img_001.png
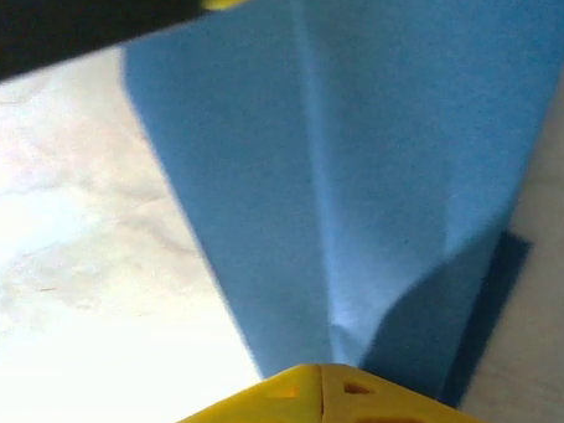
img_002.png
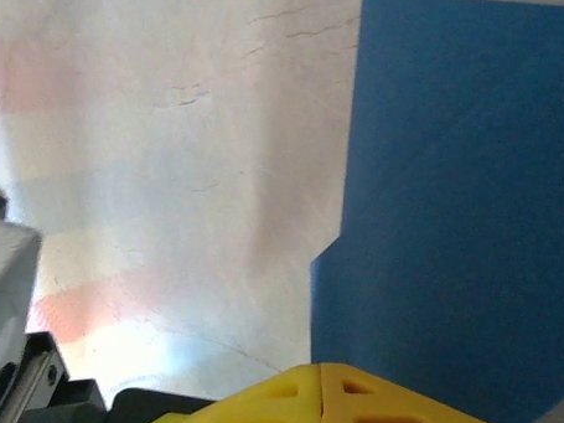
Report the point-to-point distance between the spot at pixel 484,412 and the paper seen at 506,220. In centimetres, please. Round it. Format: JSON {"answer_cm": 3}
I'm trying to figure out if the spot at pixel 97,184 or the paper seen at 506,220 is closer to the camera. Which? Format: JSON {"answer": "paper seen at 506,220"}
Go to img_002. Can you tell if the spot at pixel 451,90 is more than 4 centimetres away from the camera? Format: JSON {"answer": true}
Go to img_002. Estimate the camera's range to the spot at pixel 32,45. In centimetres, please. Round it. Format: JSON {"answer_cm": 25}
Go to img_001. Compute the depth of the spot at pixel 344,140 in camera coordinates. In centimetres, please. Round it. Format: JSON {"answer_cm": 8}
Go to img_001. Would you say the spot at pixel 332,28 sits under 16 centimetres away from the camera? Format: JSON {"answer": true}
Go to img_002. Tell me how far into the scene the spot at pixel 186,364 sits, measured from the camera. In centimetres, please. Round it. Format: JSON {"answer_cm": 20}
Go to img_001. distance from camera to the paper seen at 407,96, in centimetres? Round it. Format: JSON {"answer_cm": 7}
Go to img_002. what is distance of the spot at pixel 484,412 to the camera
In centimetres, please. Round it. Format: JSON {"answer_cm": 7}
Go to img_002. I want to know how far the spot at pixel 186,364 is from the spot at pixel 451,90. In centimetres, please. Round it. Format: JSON {"answer_cm": 16}
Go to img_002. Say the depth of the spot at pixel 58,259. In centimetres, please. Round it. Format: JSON {"answer_cm": 31}
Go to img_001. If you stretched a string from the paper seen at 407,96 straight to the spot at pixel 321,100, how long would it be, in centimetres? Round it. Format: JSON {"answer_cm": 2}
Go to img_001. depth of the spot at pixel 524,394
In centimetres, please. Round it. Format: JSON {"answer_cm": 8}
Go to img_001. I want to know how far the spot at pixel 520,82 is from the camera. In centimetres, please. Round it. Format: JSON {"answer_cm": 6}
